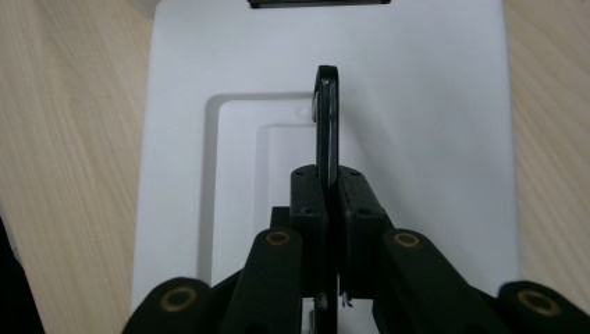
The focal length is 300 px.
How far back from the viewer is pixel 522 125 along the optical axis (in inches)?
7.10

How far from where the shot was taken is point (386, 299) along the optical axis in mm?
67

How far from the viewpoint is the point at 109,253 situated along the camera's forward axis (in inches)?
7.50

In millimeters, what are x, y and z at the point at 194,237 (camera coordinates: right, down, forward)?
(-41, 29, 125)

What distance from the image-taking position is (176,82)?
0.141 m

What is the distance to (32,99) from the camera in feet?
0.677

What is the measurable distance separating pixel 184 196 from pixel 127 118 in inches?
4.13

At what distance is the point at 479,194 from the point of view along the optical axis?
11.3 cm

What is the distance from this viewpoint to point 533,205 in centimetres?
17.5

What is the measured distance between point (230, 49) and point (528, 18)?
0.607 feet

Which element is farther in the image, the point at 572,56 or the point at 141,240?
the point at 572,56

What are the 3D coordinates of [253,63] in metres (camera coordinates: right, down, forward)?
(-0.018, -0.047, 0.137)

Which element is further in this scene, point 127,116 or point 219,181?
point 127,116

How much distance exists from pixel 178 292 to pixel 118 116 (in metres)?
0.182

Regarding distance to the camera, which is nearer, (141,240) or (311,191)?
(311,191)

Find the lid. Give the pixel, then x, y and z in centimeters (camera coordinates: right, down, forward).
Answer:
(433, 139), at (5.6, -1.1, 12.1)

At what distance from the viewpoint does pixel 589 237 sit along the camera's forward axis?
17.1cm

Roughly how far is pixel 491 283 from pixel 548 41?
16.7 centimetres
